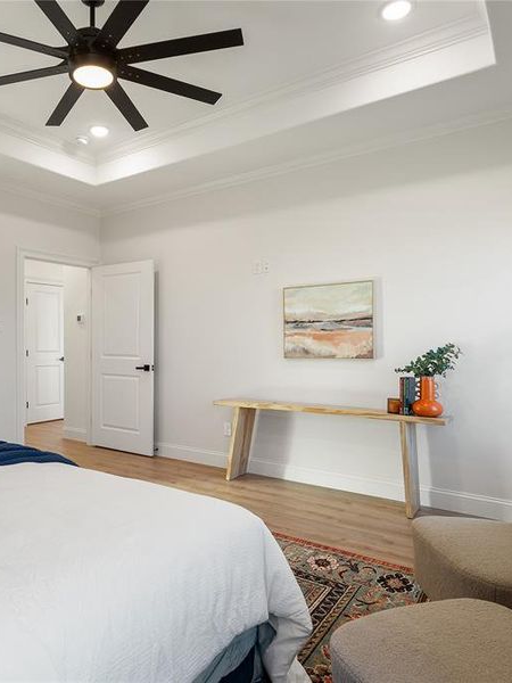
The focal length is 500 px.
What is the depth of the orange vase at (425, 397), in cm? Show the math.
Opposite edges: (427, 376), (427, 417)
True size ≈ 28.3 cm
Size in pixels = 417 − 376 = 41 px
Depth = focal length × true size ÷ size in pixels = 500 × 28.3 ÷ 41 = 345.1 cm
